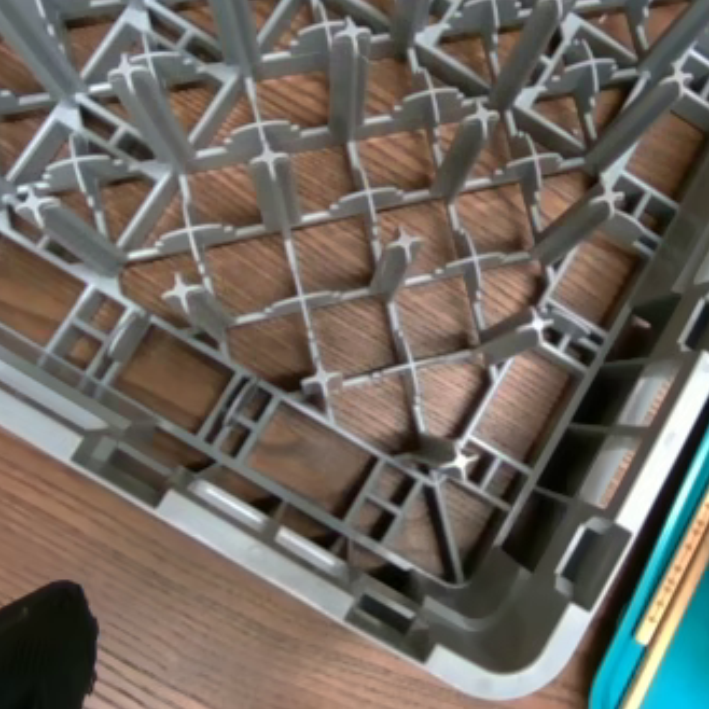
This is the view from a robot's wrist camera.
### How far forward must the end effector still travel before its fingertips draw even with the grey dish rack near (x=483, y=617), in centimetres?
12.5 cm.

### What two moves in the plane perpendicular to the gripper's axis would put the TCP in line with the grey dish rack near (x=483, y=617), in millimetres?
Right: 20 mm, then down: 125 mm.

